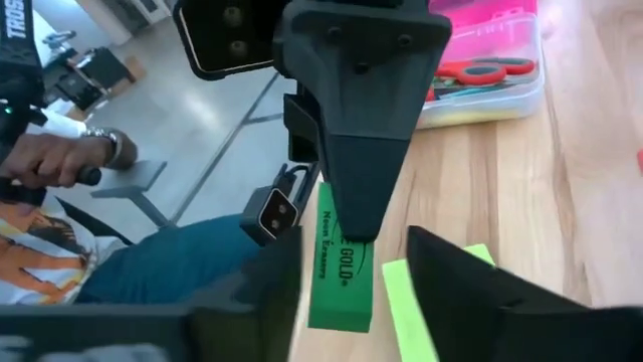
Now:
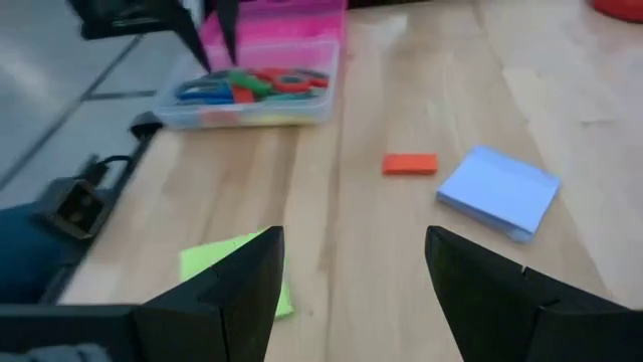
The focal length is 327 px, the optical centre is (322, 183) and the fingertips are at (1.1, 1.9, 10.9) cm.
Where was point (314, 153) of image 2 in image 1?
[524, 151]
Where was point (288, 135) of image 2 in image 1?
[481, 133]
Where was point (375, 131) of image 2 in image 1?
[607, 117]
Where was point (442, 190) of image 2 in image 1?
out of view
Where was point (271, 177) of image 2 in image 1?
[470, 182]
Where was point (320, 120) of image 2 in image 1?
[529, 111]
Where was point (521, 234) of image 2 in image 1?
out of view
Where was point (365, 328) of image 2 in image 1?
out of view
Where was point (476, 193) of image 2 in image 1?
out of view
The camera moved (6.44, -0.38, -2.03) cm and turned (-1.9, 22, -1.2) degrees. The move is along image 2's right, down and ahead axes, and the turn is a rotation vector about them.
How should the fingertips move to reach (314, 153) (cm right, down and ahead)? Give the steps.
Same point in image 1: (524, 151)
Lens distortion: small
Without the rotation = (524, 151) rotated by (1.9, -22, 1.2) degrees = (379, 148)
Shift in x = 379 − 314 = 65 px
Pixels from centre = 379 − 322 = 57 px
Depth = (focal length × move right − pixels from centre × move ahead) / shift = (327 × 6.44 − 57 × (-2.03)) / 65 = (2105.88 − (-115.71)) / 65 = 2221.59 / 65 = 34.2 cm
Right of the camera = (x − centre x) × depth / focal length = (314 − 322) × 34.2 / 327 = -0.8 cm
Down from the camera = (y − centre y) × depth / focal length = (153 − 183) × 34.2 / 327 = -3.1 cm
Offset = (right, down, depth) − fingertips = (-0.8, -3.1, 34.2) − (1.1, 1.9, 10.9) = (-1.9, -5.0, 23.3) cm
Between the fingers? no
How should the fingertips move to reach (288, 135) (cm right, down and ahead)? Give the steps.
Same point in image 1: (481, 133)
Lens distortion: small
Without the rotation = (481, 133) rotated by (1.9, -22, 1.2) degrees = (346, 129)
Shift in x = 346 − 288 = 58 px
Pixels from centre = 346 − 322 = 24 px
Depth = (focal length × move right − pixels from centre × move ahead) / shift = (327 × 6.44 − 24 × (-2.03)) / 58 = (2105.88 − (-48.72)) / 58 = 2154.6 / 58 = 37.1 cm
Right of the camera = (x − centre x) × depth / focal length = (288 − 322) × 37.1 / 327 = -3.9 cm
Down from the camera = (y − centre y) × depth / focal length = (135 − 183) × 37.1 / 327 = -5.4 cm
Offset = (right, down, depth) − fingertips = (-3.9, -5.4, 37.1) − (1.1, 1.9, 10.9) = (-5.0, -7.3, 26.2) cm
Between the fingers? no
